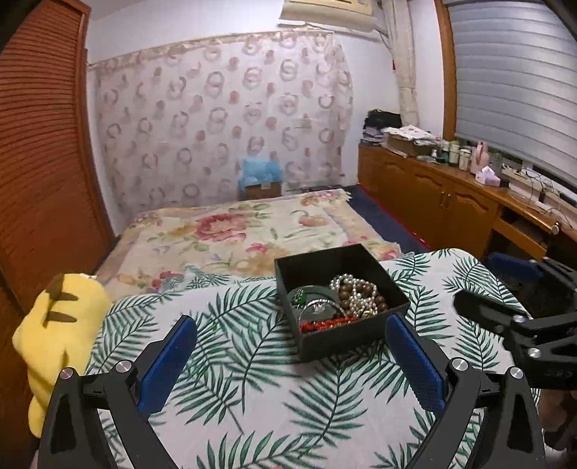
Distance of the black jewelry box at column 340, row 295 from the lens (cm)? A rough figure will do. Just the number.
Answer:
29
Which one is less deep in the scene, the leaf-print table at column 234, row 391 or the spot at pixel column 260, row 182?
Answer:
leaf-print table at column 234, row 391
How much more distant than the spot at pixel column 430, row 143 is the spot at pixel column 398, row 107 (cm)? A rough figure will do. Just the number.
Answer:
49
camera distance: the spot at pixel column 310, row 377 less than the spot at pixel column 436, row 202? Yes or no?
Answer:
yes
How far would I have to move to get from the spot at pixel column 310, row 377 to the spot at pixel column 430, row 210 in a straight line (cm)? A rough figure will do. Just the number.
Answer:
154
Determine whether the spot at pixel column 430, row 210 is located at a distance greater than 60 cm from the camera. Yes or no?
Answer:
yes
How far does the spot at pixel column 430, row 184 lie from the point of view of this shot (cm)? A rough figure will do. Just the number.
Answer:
136
